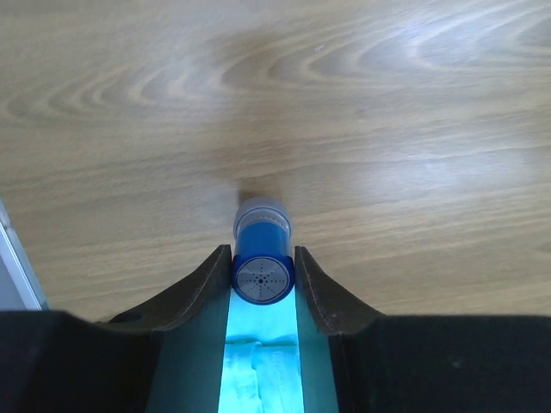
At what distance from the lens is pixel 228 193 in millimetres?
211

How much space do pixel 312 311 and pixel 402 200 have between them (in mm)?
166

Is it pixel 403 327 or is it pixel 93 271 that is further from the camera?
pixel 93 271

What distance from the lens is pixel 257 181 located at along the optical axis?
0.689 ft

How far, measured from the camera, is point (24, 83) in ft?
0.584

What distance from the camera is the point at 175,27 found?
0.174 metres

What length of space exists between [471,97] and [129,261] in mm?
239

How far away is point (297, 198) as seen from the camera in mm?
216

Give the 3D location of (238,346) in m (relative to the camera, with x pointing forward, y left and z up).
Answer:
(0.225, 0.026, -0.091)

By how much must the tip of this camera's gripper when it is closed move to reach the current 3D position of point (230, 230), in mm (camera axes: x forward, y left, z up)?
(72, 25, 6)

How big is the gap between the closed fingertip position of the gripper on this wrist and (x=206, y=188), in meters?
0.078

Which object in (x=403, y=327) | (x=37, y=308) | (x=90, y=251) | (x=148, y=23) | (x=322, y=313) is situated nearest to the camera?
(x=403, y=327)

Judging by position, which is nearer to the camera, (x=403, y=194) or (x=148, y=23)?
(x=148, y=23)

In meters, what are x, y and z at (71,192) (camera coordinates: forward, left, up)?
(0.202, 0.125, 0.011)

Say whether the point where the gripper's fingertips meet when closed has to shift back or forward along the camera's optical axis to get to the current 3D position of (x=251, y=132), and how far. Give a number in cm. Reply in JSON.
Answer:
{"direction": "forward", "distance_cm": 4.9}

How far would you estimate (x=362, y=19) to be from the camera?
0.180 m

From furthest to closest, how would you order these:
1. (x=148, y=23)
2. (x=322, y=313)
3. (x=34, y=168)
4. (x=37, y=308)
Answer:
1. (x=37, y=308)
2. (x=34, y=168)
3. (x=148, y=23)
4. (x=322, y=313)

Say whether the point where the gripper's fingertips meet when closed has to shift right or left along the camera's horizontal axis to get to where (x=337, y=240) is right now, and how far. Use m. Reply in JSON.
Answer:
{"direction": "right", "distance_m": 0.047}

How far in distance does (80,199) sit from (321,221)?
0.151 m

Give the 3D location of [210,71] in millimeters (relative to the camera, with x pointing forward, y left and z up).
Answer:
(183, 37, 76)

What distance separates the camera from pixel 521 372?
0.030 meters

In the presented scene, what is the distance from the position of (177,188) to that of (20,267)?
132mm

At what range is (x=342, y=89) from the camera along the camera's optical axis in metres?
0.193

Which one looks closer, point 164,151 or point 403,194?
point 164,151

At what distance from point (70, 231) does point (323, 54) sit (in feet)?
0.614

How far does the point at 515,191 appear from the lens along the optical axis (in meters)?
0.228
